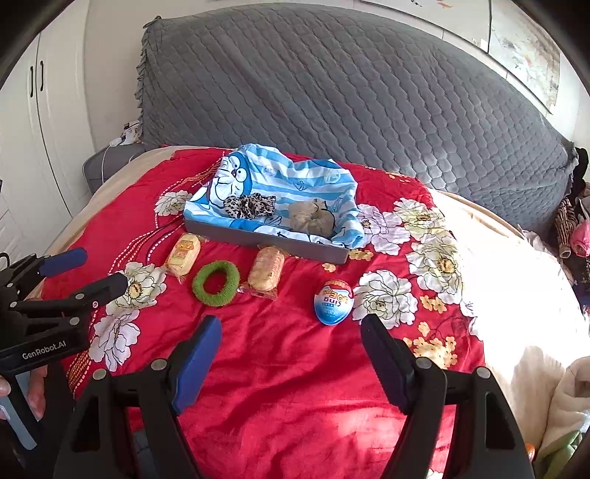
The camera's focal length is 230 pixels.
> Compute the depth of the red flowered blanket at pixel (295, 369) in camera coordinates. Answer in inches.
approximately 9.7 inches
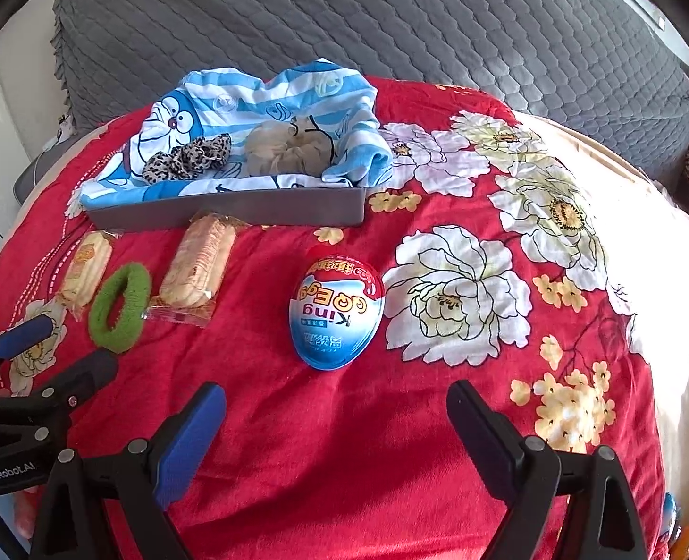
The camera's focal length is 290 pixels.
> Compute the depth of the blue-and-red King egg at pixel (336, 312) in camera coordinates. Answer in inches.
approximately 5.7 inches
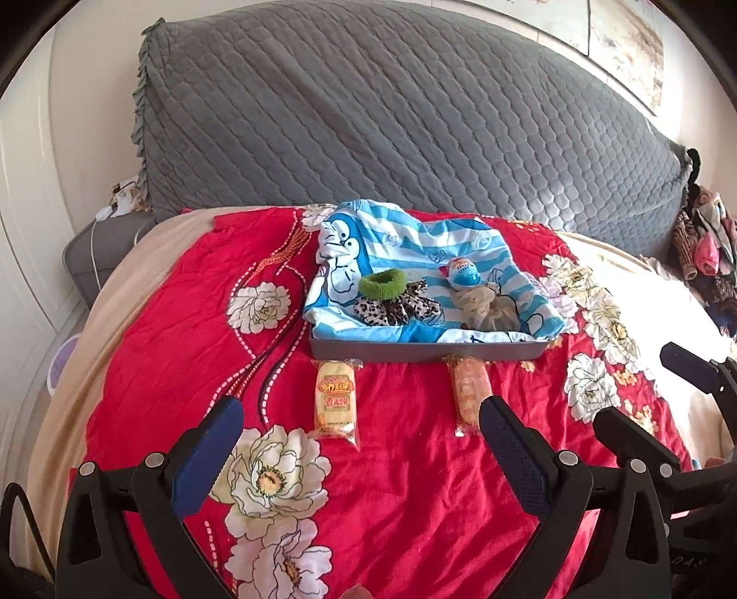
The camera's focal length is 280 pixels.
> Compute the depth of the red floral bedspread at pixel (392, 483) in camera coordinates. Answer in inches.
approximately 9.1 inches
